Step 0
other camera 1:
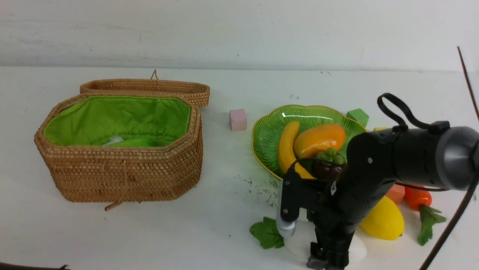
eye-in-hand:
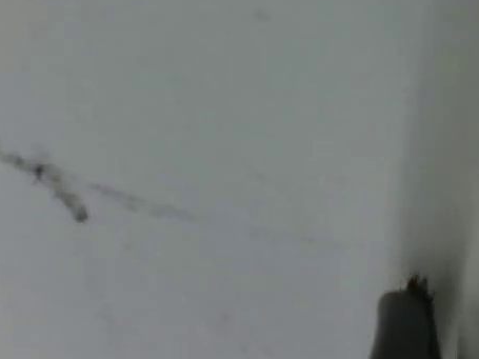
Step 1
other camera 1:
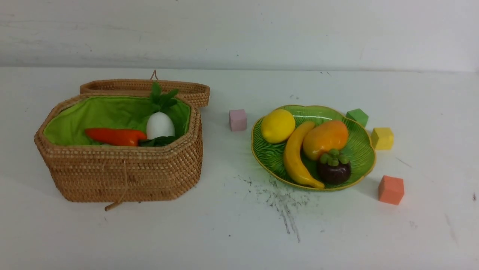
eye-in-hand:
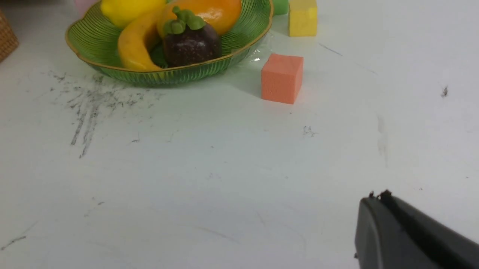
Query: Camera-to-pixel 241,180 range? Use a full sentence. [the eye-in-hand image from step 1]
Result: In camera coordinates, pixel 241,180 has a depth of 0.276 metres.
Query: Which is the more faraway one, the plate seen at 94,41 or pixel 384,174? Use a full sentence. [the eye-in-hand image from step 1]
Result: In terms of distance to the camera, between the plate seen at 94,41 and pixel 384,174 the larger belongs to the plate seen at 94,41.
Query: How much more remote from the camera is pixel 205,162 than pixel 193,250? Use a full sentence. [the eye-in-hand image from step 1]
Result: Relative to the camera, pixel 205,162 is deeper than pixel 193,250 by 0.058 metres.
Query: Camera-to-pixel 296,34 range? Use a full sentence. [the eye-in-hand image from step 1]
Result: The camera depth at pixel 296,34 is 0.448 metres.
